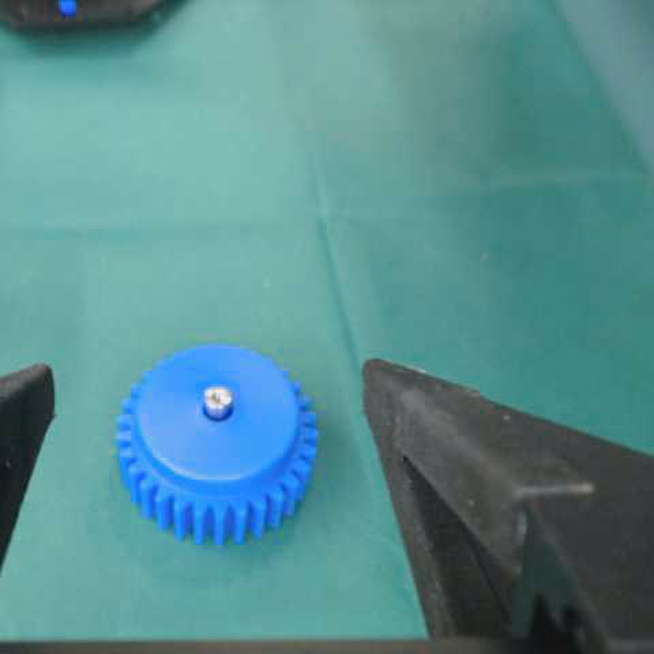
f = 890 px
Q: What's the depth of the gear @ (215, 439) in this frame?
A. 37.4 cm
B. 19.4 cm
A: A.
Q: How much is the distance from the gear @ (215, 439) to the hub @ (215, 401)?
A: 1.6 cm
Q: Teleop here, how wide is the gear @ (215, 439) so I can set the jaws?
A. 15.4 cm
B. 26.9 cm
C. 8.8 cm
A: C.
